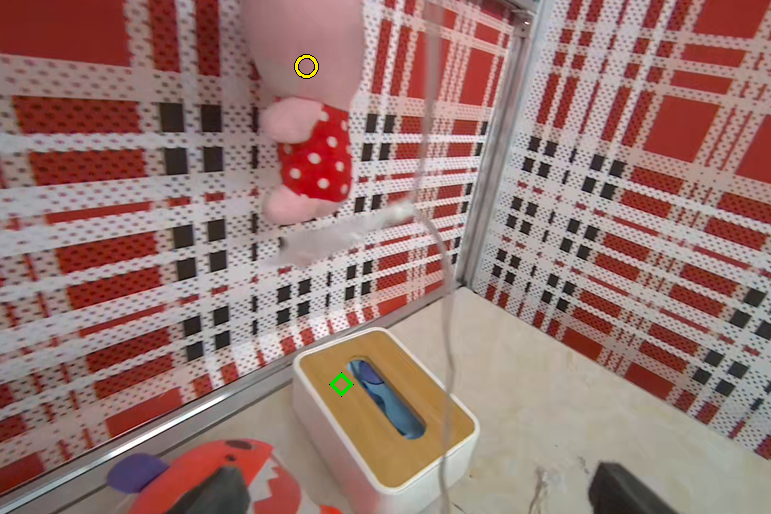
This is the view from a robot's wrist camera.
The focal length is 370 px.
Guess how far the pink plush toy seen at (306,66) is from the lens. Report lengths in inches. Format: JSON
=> {"estimate_in": 9.9}
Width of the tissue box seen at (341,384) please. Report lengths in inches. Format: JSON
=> {"estimate_in": 5.4}
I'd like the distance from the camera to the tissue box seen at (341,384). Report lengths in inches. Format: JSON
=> {"estimate_in": 14.9}
